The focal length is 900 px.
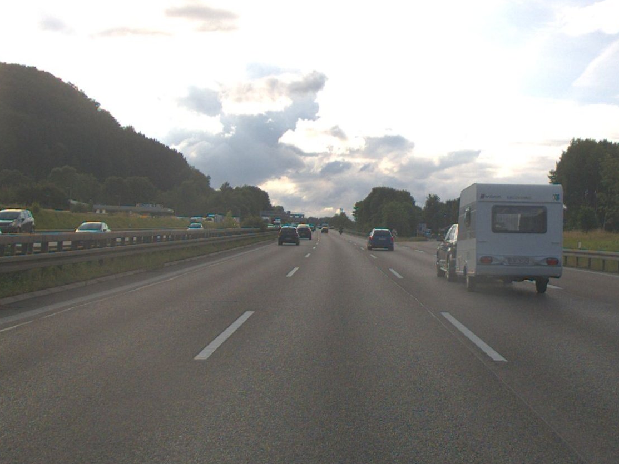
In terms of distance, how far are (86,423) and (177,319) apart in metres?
7.96

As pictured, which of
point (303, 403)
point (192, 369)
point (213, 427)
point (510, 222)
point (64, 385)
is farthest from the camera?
point (510, 222)

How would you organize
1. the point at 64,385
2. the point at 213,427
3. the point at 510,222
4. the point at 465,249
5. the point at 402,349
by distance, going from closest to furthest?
the point at 213,427 → the point at 64,385 → the point at 402,349 → the point at 510,222 → the point at 465,249

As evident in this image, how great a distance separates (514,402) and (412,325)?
6257 millimetres

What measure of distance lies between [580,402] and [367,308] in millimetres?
9416

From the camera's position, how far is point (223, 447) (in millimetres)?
6321

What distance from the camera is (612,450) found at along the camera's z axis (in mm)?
6151

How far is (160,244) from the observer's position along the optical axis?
34.3m

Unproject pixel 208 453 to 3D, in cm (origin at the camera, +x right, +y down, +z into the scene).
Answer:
(-68, 143, 614)

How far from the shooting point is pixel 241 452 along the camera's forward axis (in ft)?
20.4

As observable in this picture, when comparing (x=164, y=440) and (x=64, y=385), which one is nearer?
(x=164, y=440)

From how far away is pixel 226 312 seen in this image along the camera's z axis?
16.2 meters

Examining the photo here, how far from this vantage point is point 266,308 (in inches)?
667

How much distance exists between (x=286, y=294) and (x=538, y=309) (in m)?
5.85

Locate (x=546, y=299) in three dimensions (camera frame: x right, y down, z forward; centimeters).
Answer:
(521, 142, 1946)

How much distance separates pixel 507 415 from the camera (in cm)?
741

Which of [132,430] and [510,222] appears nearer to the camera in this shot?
[132,430]

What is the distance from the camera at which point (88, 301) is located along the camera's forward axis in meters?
18.4

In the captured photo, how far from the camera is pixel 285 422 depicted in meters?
7.17

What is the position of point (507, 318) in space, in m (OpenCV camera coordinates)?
(3.39, 1.42, 15.23)

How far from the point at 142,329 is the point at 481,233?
932cm

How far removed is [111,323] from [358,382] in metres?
6.58
